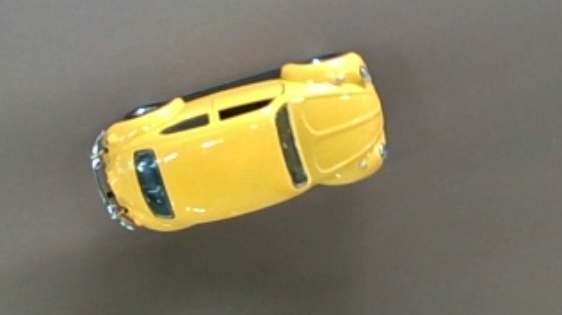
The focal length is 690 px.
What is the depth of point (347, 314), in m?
0.28
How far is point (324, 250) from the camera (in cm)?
28.0
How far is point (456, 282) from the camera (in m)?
0.28
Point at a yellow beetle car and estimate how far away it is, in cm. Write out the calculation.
Pixel: (223, 152)
Edge pixels: (222, 86), (257, 209)
Size in pixels = sqrt((257 - 222)**2 + (209 - 86)**2) = 128 px
Actual size ~ 4.7 cm
Distance = focal length * actual size / size in pixels = 690 * 4.7 / 128 = 25.3 cm
